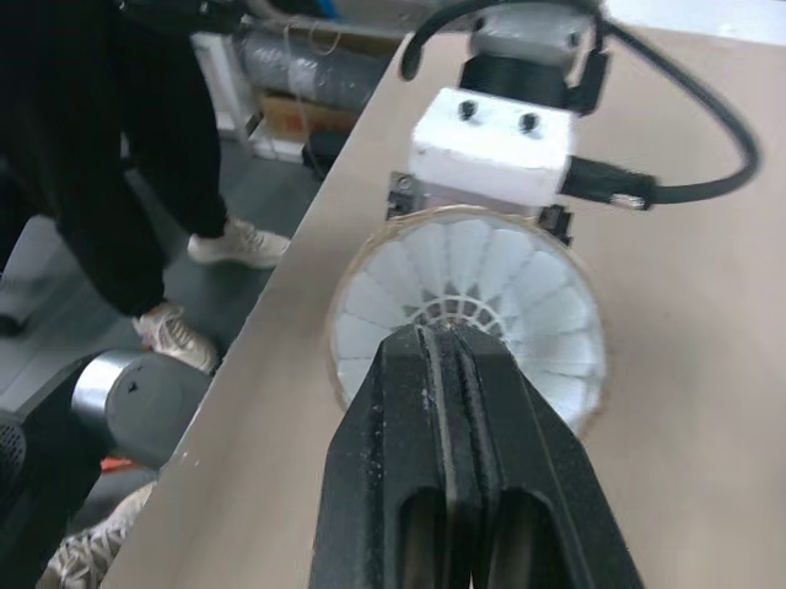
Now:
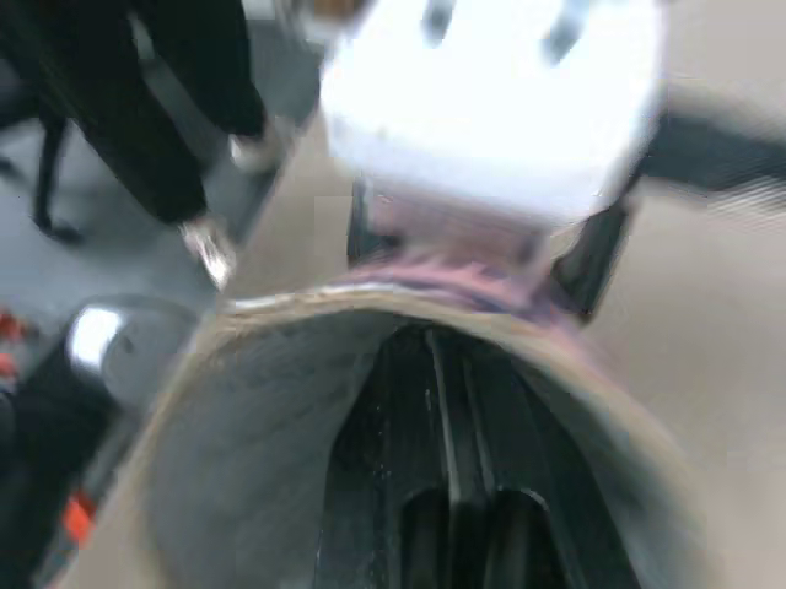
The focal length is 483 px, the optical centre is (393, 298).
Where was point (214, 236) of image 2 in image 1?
[169, 321]
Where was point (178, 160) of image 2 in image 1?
[142, 250]
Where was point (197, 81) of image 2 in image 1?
[165, 181]
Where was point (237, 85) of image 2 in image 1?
[203, 186]
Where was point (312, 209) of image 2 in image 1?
[322, 248]
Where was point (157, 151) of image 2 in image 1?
[123, 241]
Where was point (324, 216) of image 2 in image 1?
[332, 253]
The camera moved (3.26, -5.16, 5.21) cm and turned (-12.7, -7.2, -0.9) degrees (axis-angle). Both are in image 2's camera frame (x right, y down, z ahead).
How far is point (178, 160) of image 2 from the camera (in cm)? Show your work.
Match in image 1: (142, 250)
Lens distortion: small
Without the rotation = (142, 250) rotated by (12.7, 7.2, 0.9) degrees = (207, 140)
Parallax in x = 207 − 178 = 29 px
Pixels from centre = 207 − 393 = -186 px
Depth = (focal length × move right − pixels from centre × move ahead) ÷ parallax = (483 × 3.26 − (-186) × 5.21) ÷ 29 = (1574.58 − (-969.06)) ÷ 29 = 2543.64 ÷ 29 = 87.7 cm
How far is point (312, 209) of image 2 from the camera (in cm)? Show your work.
Match in image 1: (322, 248)
Lens distortion: small
Without the rotation = (322, 248) rotated by (12.7, 7.2, 0.9) degrees = (383, 136)
Parallax in y = 136 − 209 = -73 px
Pixels from centre = 136 − 298 = -162 px
Depth = (focal length × move down − pixels from centre × move ahead) ÷ parallax = (483 × (-5.16) − (-162) × 5.21) ÷ (-73) = (-2492.28 − (-844.02)) ÷ (-73) = -1648.26 ÷ (-73) = 22.6 cm
